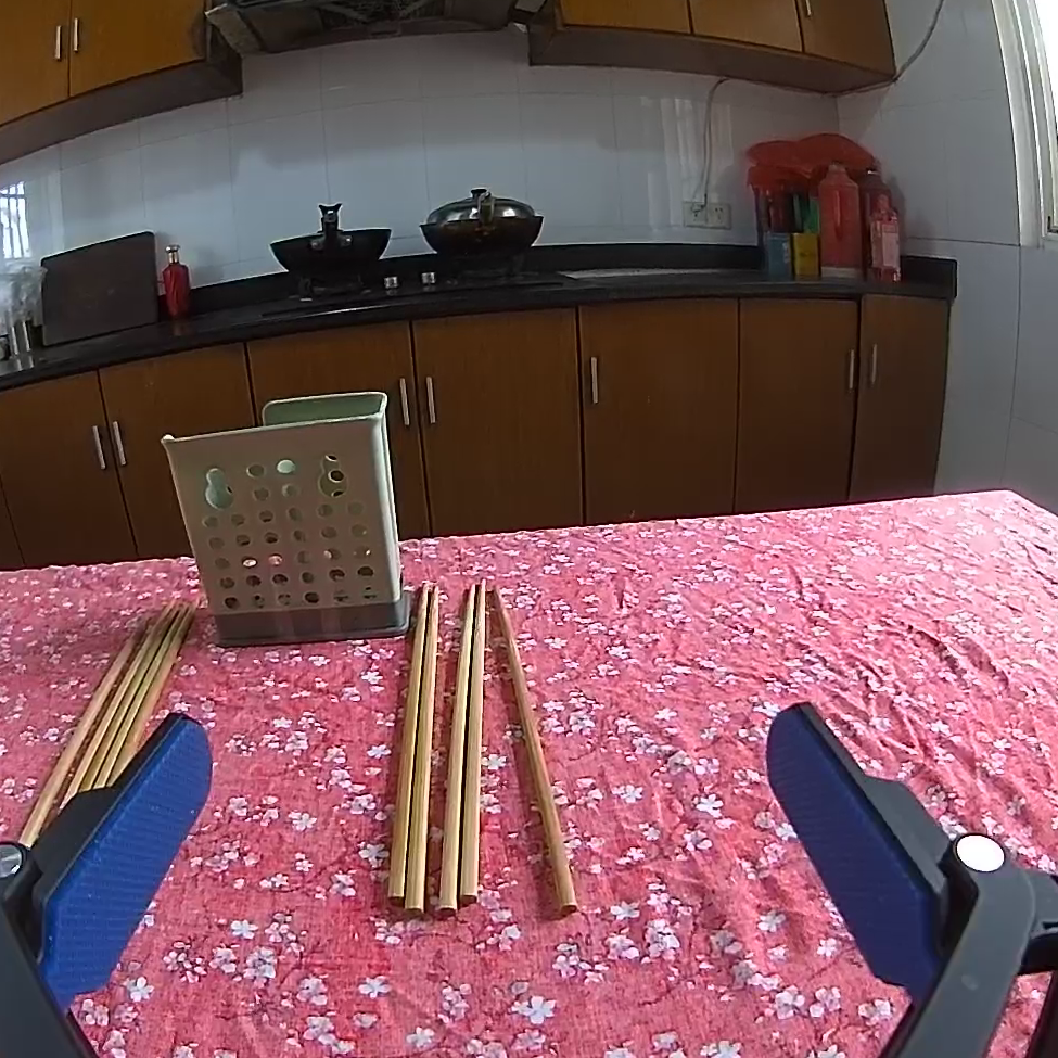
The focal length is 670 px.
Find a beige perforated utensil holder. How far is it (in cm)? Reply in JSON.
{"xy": [289, 501], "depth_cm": 37.6}
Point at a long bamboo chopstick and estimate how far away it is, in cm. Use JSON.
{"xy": [470, 609], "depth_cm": 43.4}
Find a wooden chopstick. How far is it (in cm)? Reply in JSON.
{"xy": [524, 708], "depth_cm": 33.6}
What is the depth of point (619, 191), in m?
1.89
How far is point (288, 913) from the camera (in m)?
0.22
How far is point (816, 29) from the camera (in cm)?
140.0
